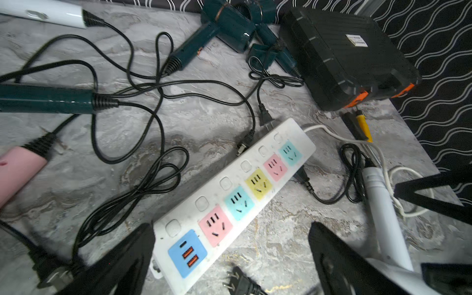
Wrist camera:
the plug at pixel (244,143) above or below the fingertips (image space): above
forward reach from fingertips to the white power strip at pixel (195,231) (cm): 7.0
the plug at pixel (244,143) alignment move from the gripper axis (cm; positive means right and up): [2.1, -4.3]
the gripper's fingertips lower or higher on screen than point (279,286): higher
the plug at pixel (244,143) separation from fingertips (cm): 18.9
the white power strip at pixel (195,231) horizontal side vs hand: left
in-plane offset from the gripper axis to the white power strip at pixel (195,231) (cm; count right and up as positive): [-4.5, -9.8]
